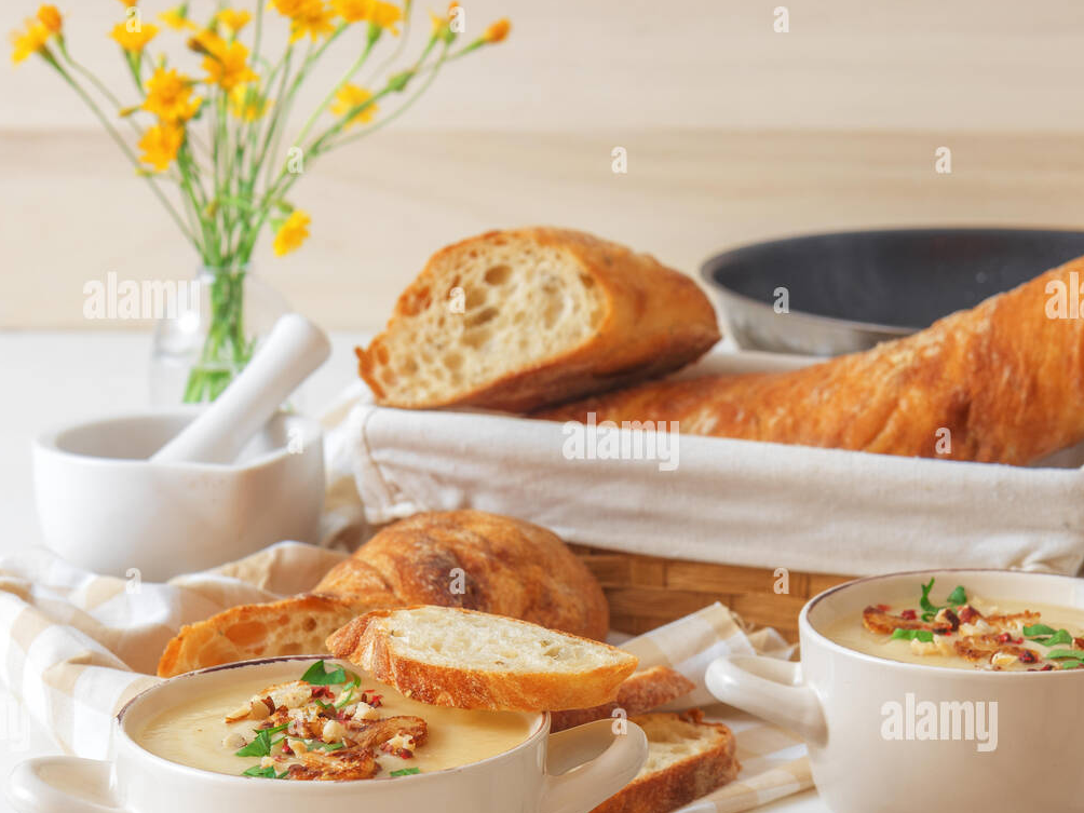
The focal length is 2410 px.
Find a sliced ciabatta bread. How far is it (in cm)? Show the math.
Pixel: (406, 582)
Opposite edges: (175, 636), (574, 556)
Size in the image = √((574 − 175)² + (636 − 556)²) = 407 px
Physical size ≈ 13.9 cm
Depth = focal length × physical size ÷ size in the image = 2410 × 13.9 ÷ 407 = 82.3 cm
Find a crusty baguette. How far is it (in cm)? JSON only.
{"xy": [985, 370], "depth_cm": 87.7}
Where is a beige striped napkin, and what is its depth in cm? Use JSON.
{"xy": [134, 626], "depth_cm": 83.7}
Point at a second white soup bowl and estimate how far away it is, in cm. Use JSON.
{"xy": [1040, 722], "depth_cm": 69.4}
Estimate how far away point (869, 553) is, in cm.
85.1
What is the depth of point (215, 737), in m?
0.671
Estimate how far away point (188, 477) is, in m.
0.880
